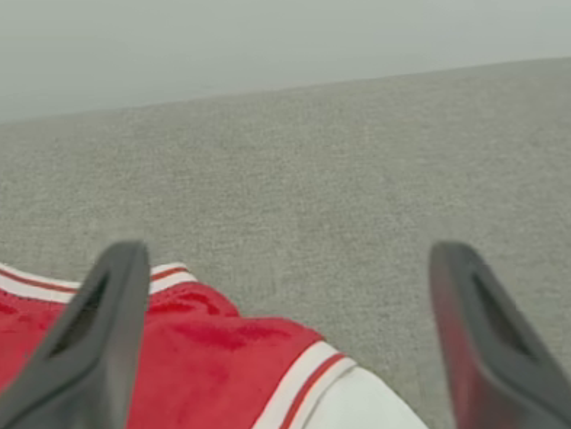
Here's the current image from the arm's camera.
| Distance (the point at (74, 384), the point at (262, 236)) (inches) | 11 |
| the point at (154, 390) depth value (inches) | 11 |
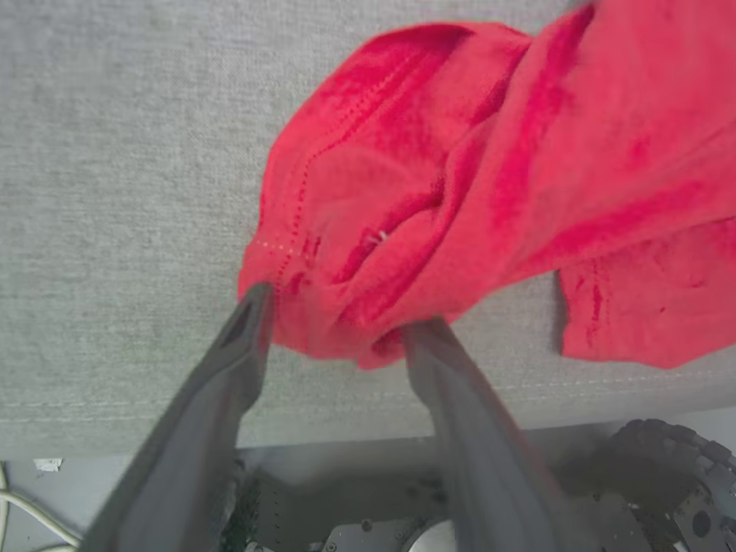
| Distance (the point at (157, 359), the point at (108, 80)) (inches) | 3 |
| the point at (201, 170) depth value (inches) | 4 |
